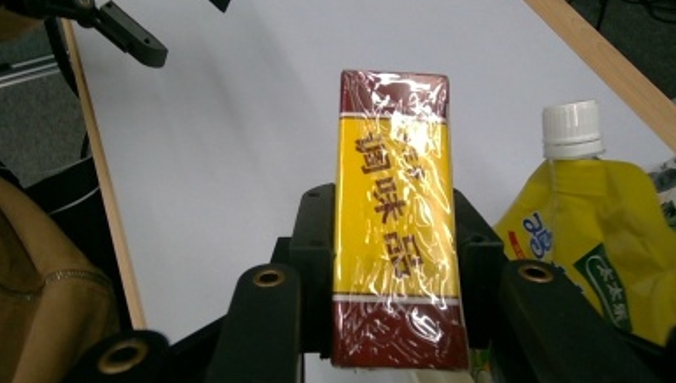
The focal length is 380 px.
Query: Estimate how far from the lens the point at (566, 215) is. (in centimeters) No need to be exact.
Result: 15 centimeters.
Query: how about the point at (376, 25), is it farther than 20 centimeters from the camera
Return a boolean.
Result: True
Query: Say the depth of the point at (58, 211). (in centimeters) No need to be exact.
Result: 40 centimeters.
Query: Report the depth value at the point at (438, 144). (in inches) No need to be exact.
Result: 3 inches.
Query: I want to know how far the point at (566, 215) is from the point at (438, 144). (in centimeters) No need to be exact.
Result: 10 centimeters.
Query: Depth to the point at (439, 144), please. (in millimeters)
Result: 86 millimeters.
